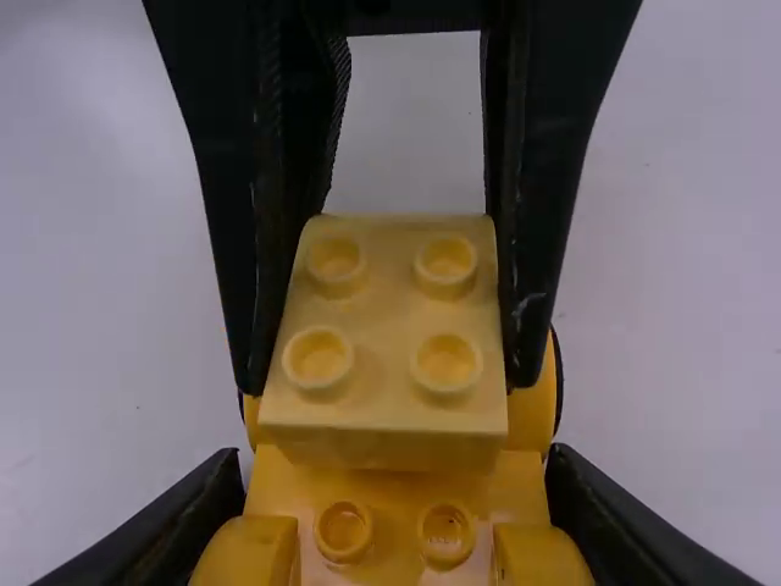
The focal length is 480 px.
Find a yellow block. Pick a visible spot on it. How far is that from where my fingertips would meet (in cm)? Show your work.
Where the fingertips would meet: pixel (395, 474), depth ≈ 9.5 cm
Yellow block: pixel (386, 381), depth ≈ 6.6 cm
Forward = object depth - fingertip depth = 6.6 - 9.5 = -2.9 cm
Right of the fingertips ≈ -0.1 cm
Down from the fingertips ≈ -2.3 cm
Straight-line distance = √(forward² + right² + down²) = √((-2.9)² + (-0.1)² + (-2.3)²) = 3.7 cm
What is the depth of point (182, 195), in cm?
16.0
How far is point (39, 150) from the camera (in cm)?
17.5
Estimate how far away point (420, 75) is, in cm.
20.4
